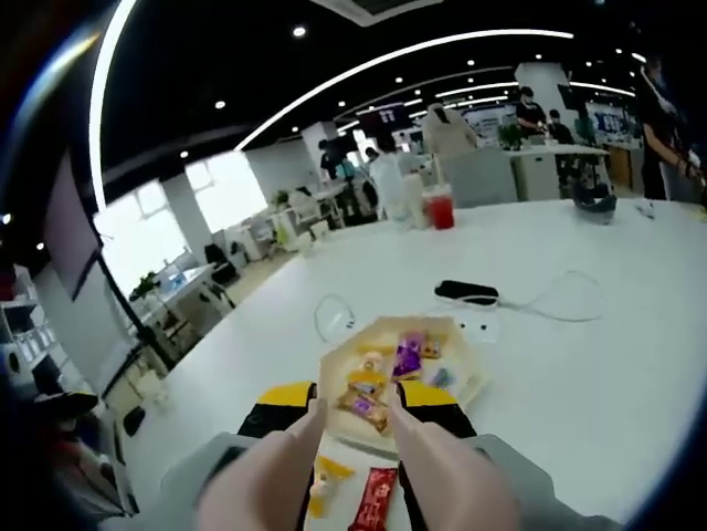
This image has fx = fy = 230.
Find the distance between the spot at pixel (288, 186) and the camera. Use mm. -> 5830 mm
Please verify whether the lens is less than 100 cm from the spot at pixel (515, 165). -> No
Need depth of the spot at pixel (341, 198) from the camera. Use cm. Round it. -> 392 cm
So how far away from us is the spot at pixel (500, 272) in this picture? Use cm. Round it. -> 39 cm
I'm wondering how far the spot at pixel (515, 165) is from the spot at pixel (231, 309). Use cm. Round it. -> 344 cm
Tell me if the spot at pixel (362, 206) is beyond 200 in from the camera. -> No
